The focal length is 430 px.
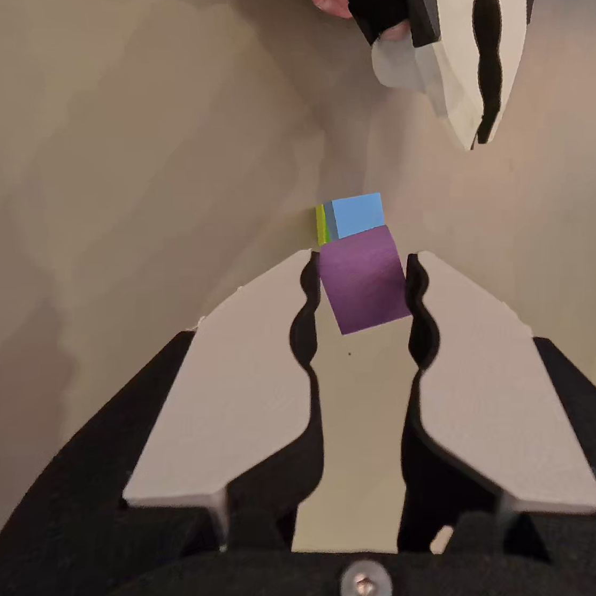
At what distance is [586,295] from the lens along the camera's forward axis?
0.31 meters

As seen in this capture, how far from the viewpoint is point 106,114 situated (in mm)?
267

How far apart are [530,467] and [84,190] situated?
0.28m

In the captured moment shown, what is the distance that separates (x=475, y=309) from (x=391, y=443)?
0.24 metres

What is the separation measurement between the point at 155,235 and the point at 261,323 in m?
0.20

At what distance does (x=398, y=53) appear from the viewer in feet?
0.67

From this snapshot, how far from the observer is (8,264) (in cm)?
27.5

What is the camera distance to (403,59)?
20.4 cm

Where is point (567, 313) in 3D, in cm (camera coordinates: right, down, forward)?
(21.3, 1.2, 30.9)

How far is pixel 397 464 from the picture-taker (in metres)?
0.31

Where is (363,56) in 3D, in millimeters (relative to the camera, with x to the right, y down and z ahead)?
(45, -157, 272)

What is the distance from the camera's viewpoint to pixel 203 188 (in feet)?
0.91

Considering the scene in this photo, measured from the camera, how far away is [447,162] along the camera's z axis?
286mm

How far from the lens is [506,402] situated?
0.07 metres

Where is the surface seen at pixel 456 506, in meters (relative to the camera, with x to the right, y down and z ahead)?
(0.026, 0.034, 0.067)
